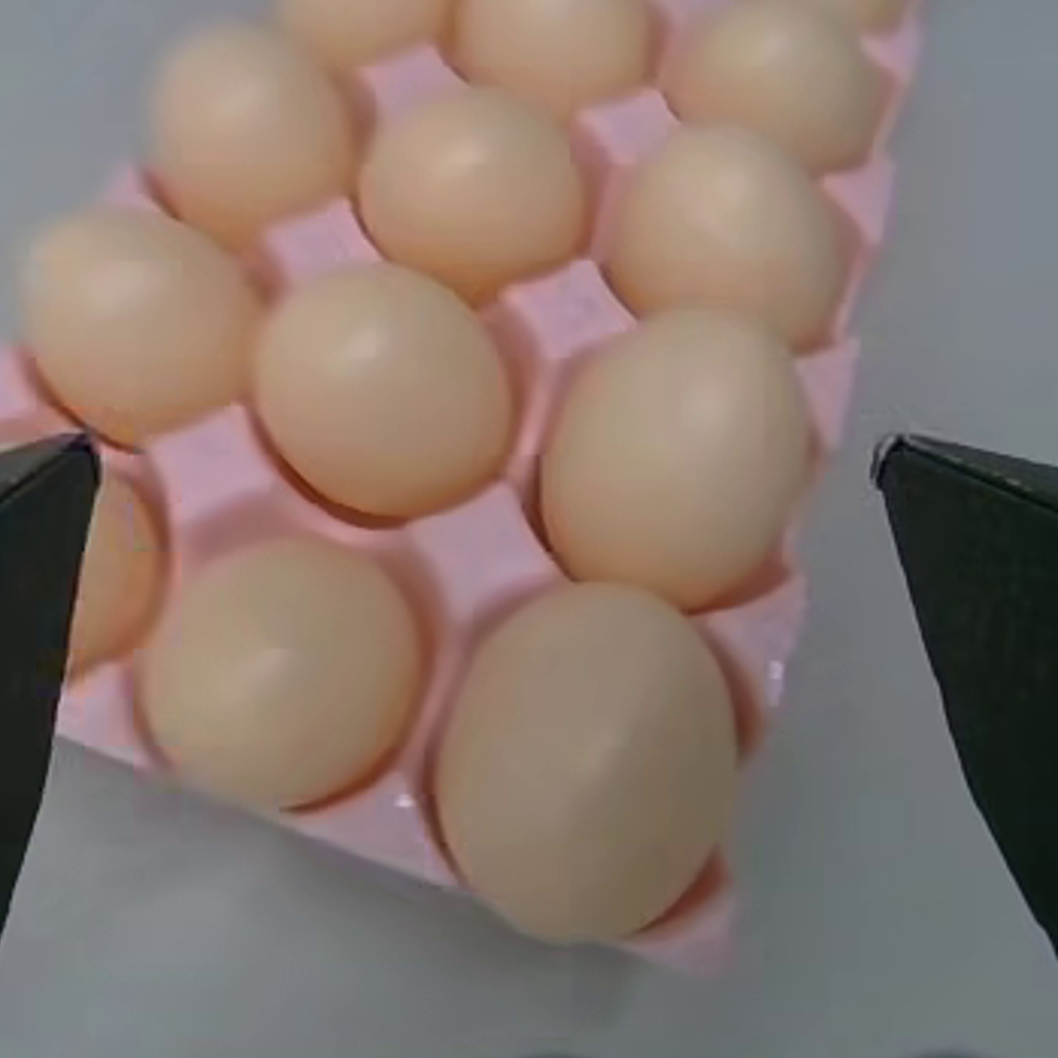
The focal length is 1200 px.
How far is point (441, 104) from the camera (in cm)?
20.2
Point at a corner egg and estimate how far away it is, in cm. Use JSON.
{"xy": [586, 759], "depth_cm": 14.2}
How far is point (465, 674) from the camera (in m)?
0.165
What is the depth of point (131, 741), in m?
0.161
